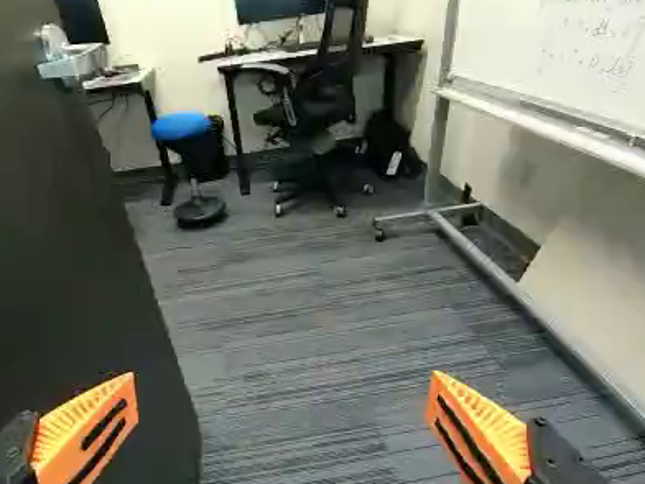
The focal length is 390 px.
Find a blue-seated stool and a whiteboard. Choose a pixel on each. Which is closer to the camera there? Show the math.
Blue-seated stool: pixel (193, 134), depth: about 205.0 cm
Whiteboard: pixel (624, 2), depth: about 84.2 cm
Comparison: 84.2 < 205.0
Closer: whiteboard
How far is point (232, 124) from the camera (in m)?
2.798
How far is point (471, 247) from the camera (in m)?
1.679
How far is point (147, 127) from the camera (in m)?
2.965
